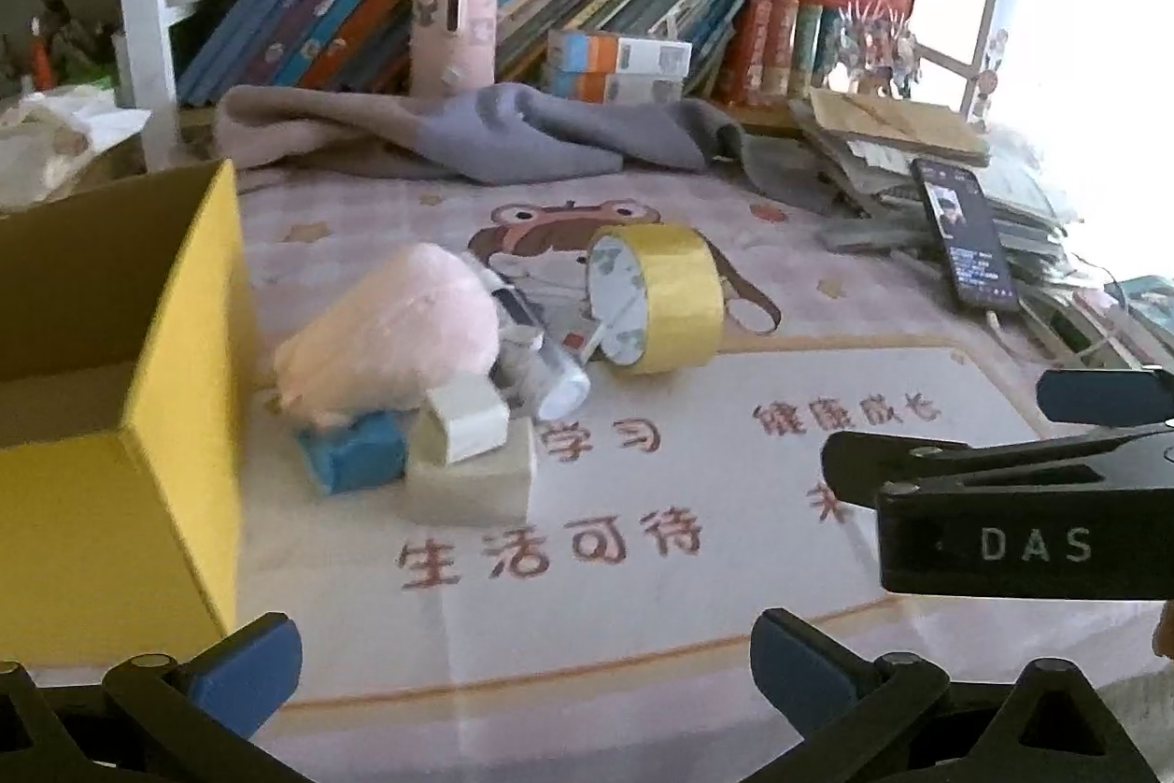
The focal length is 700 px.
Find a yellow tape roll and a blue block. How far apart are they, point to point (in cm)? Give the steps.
Yellow tape roll: at (657, 295), depth ≈ 33.0 cm
Blue block: at (351, 451), depth ≈ 29.9 cm
Offset in the image plane ≈ 15.9 cm
Depth offset = 33.0 − 29.9 = 3.1 cm
Straight-line distance = √(offset in the image plane² + depth offset²) = √(15.9² + 3.1²) = 16.2 cm
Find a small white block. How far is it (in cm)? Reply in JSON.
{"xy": [465, 417], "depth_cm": 27.9}
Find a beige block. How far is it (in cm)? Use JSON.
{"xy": [470, 477], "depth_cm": 28.8}
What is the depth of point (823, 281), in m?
0.498
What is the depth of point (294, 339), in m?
0.301
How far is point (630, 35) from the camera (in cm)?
63.6
